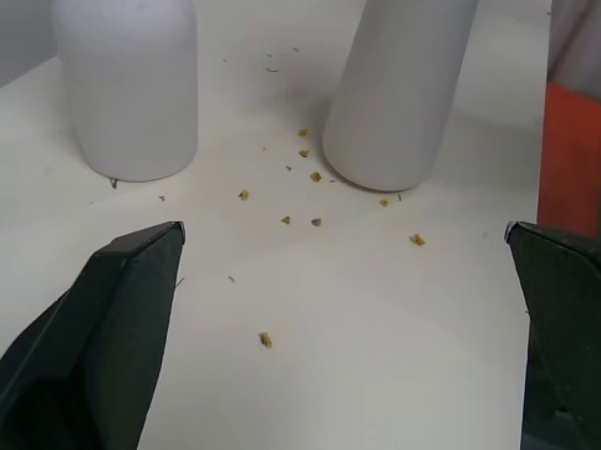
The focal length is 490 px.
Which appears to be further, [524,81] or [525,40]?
[525,40]

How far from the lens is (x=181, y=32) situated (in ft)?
0.837

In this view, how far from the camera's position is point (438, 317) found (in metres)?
0.268

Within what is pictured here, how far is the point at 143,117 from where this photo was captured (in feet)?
0.891

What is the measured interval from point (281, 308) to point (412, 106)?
136 mm

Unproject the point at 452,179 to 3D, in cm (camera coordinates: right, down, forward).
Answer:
(10.8, -3.2, 34.7)

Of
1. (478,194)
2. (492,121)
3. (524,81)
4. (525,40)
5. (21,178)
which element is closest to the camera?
(21,178)

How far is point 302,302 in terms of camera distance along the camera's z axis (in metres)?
0.263

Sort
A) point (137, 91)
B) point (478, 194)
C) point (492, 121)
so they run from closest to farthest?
1. point (137, 91)
2. point (478, 194)
3. point (492, 121)

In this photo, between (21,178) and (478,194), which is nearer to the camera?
(21,178)

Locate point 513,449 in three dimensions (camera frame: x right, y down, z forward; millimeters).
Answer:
(97, 103, 226)

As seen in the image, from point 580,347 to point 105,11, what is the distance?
0.793 feet

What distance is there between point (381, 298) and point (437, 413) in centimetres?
6.5

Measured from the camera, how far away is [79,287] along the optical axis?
71 mm

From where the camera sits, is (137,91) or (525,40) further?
(525,40)

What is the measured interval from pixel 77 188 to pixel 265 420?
0.181 metres

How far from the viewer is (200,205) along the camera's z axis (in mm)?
301

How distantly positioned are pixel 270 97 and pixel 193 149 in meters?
0.094

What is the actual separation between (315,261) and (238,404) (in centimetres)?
9.3

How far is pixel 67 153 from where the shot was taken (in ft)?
1.034

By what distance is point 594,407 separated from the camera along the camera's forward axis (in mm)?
75

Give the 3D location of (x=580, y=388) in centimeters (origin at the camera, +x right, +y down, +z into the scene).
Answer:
(4.5, 2.6, 7.8)

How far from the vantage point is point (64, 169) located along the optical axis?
30.5 cm
